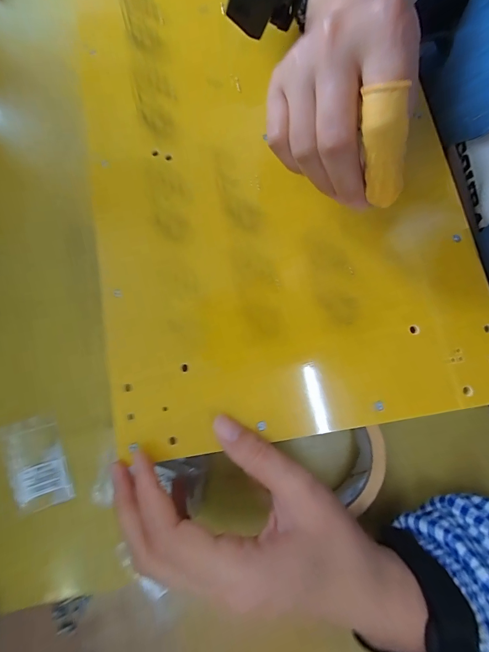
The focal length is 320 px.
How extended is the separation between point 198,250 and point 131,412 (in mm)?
109

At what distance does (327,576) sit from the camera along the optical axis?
169 millimetres

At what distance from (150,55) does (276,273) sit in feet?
0.618

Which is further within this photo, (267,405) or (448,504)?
(448,504)

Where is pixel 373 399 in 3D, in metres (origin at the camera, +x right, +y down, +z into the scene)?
(0.077, 0.041, 0.207)

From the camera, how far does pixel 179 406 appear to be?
201 mm

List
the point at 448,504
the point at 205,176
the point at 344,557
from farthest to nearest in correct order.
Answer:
the point at 448,504 > the point at 205,176 > the point at 344,557

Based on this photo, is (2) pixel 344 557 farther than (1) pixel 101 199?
No

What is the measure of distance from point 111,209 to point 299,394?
0.574 feet

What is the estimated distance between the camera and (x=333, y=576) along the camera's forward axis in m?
0.170

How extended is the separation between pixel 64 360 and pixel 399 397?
23.4 cm

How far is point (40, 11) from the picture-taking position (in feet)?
0.803

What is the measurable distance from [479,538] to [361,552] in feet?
0.316

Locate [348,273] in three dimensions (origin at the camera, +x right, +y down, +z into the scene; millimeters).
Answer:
(65, -36, 205)

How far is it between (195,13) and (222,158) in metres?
0.132

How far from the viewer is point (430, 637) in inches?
7.22

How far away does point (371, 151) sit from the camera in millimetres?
147

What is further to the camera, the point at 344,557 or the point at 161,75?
the point at 161,75

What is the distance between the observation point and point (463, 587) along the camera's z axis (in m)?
0.197

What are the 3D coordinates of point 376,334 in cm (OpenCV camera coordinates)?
(8.1, 0.2, 20.8)

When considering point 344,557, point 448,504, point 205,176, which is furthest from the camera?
point 448,504

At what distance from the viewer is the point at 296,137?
160mm

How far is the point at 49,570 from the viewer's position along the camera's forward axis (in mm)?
239
